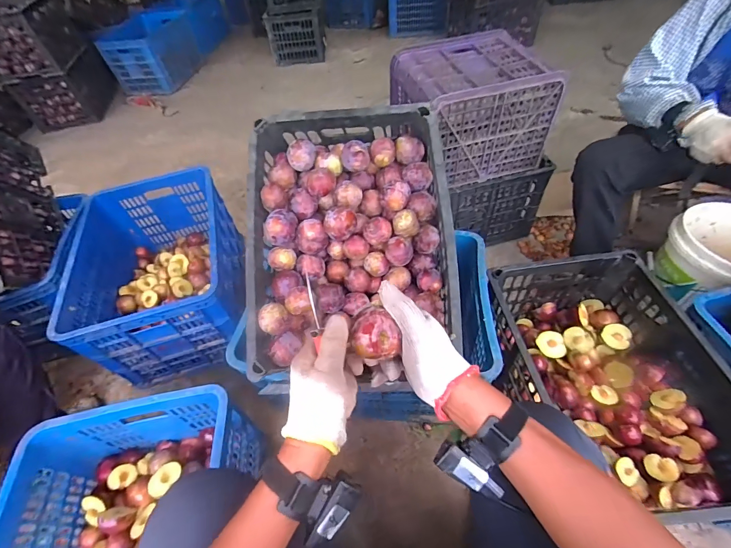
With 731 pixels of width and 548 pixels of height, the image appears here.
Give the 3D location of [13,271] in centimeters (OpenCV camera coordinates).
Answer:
(-85.8, -0.7, 83.9)

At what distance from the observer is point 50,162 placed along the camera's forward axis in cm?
165.7

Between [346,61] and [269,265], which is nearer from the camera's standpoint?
[269,265]

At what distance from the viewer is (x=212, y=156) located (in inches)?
60.88

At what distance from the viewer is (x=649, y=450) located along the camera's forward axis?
0.640m

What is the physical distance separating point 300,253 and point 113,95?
2.337 metres

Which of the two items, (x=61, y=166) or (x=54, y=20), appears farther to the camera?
(x=54, y=20)

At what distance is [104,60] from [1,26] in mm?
485

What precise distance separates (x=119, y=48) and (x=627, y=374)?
289.9 centimetres

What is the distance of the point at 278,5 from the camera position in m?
2.111

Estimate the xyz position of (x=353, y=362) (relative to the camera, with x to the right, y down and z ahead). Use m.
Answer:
(-0.014, 0.108, 0.419)

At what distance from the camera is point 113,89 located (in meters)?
2.140

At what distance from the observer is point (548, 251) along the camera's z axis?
3.835 ft

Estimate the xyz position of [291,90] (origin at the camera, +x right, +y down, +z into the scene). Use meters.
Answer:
(-0.432, -1.070, 2.013)

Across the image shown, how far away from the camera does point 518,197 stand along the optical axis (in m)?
1.092

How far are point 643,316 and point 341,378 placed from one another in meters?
0.765

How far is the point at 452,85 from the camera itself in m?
0.817

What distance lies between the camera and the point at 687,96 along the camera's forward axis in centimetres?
81.1

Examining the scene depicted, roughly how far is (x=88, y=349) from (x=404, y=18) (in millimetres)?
2662

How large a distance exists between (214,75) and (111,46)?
59.0cm

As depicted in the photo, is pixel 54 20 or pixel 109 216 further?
pixel 54 20

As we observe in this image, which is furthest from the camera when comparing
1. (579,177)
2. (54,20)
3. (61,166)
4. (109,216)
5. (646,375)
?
(54,20)

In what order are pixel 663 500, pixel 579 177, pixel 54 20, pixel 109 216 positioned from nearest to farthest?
1. pixel 663 500
2. pixel 579 177
3. pixel 109 216
4. pixel 54 20
